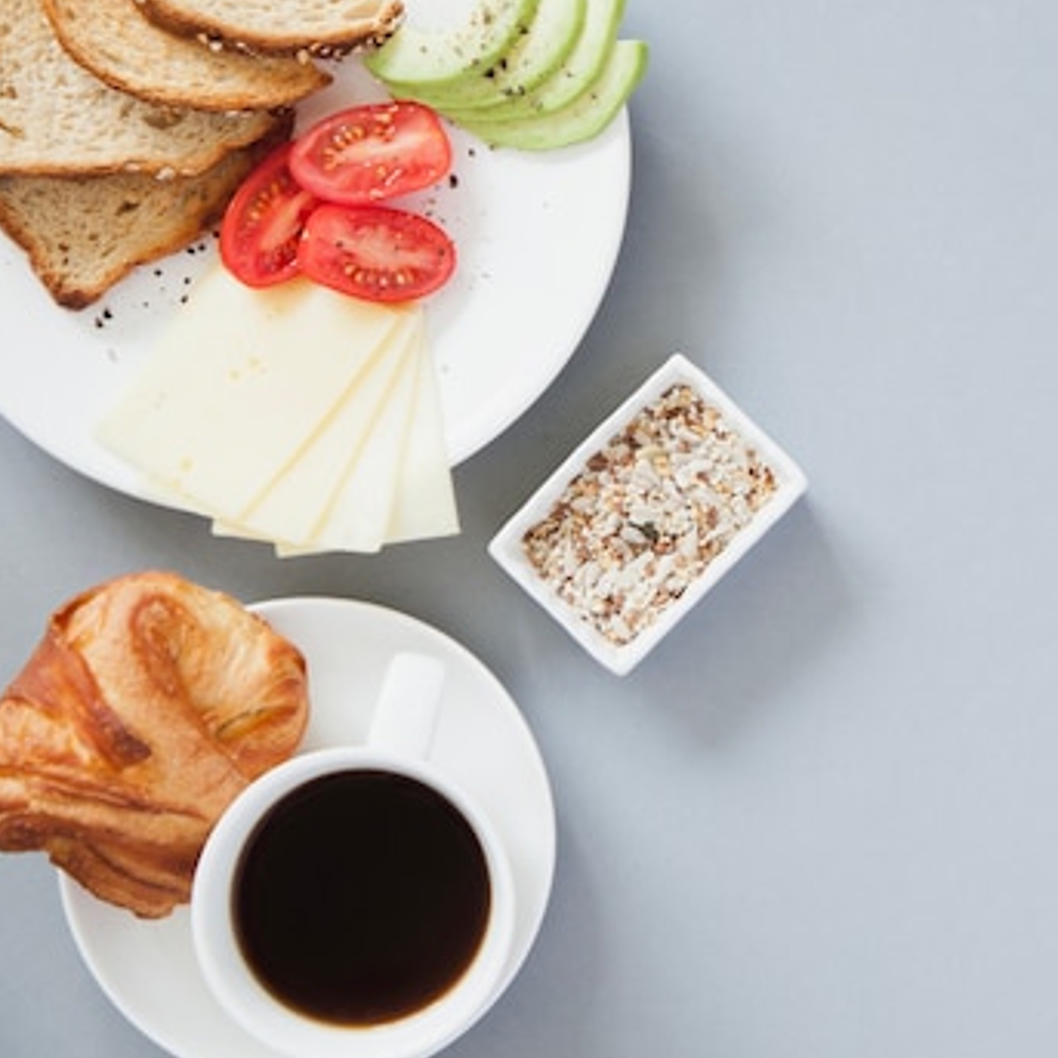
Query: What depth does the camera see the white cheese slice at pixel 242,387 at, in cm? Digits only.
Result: 82.2
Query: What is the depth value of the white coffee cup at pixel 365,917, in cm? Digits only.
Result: 81.2
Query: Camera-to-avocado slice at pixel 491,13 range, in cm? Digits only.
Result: 82.5
